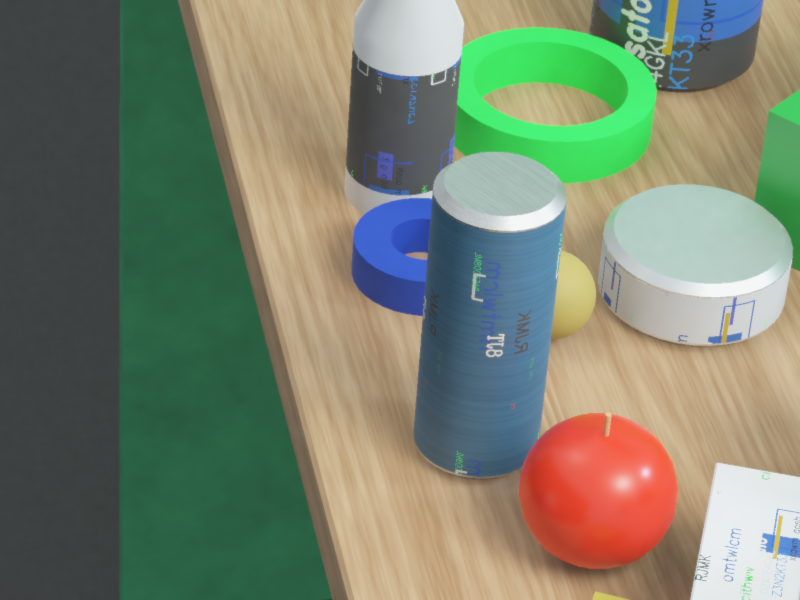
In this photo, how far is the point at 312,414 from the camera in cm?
122.2

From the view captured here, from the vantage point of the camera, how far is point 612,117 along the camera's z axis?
1.378 meters

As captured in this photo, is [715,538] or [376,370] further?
[376,370]

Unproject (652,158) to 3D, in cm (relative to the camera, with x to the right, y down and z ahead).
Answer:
(12.3, -6.9, 139.5)

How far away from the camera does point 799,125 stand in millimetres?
1288

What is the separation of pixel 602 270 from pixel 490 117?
0.120 meters

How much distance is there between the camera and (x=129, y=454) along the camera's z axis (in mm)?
1937

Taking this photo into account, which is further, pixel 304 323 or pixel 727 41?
pixel 727 41

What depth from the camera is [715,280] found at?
49.50 inches

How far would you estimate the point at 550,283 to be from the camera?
1144 millimetres

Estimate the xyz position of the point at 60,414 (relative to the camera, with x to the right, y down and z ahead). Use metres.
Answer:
(-0.261, 0.088, 2.202)

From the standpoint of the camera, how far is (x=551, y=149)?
1.361m

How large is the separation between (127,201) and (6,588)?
369mm

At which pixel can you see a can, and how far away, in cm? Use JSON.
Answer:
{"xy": [488, 313], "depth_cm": 113.7}

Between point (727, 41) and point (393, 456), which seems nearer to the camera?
point (393, 456)

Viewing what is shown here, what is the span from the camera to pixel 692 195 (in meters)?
1.309

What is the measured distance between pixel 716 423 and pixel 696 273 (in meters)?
0.071

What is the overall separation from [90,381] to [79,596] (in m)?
0.246
